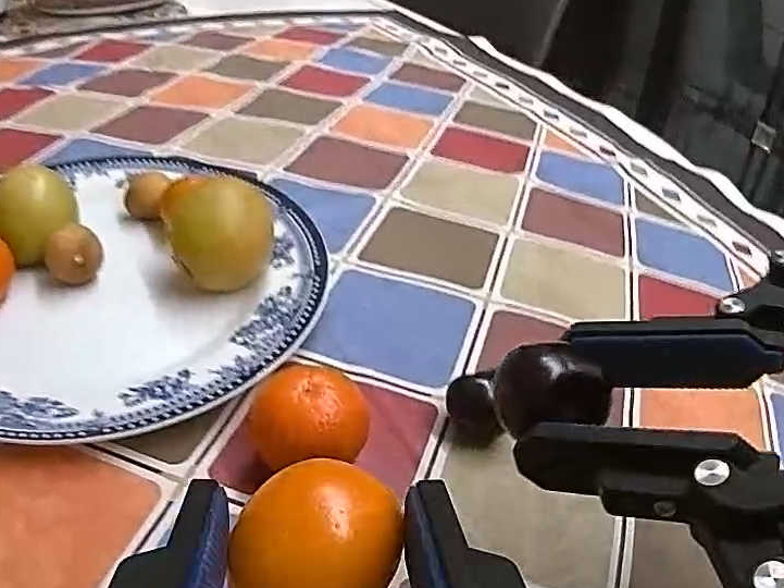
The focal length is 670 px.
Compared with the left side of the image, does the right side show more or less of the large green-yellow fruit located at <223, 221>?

less

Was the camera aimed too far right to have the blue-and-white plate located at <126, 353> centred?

yes

